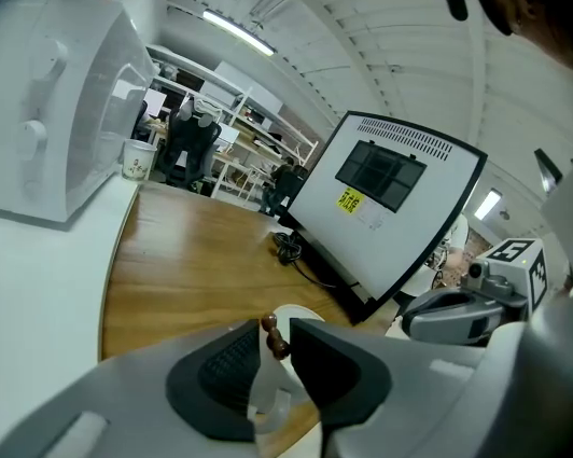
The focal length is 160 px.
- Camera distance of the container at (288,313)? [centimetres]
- 13.9 centimetres
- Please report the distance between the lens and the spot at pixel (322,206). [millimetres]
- 482 millimetres
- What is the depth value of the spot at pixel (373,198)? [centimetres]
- 38.2 centimetres
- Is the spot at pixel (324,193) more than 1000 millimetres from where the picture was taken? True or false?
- false
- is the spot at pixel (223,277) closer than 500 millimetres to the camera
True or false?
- true
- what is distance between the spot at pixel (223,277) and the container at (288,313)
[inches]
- 6.1 inches
